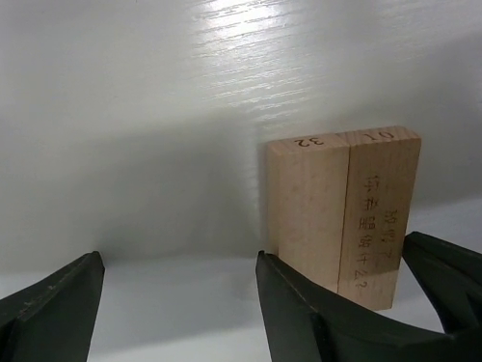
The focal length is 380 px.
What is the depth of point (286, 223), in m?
0.135
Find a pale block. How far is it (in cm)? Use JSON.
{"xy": [307, 166], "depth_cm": 12.5}
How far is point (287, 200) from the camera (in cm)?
13.0
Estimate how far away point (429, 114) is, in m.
0.134
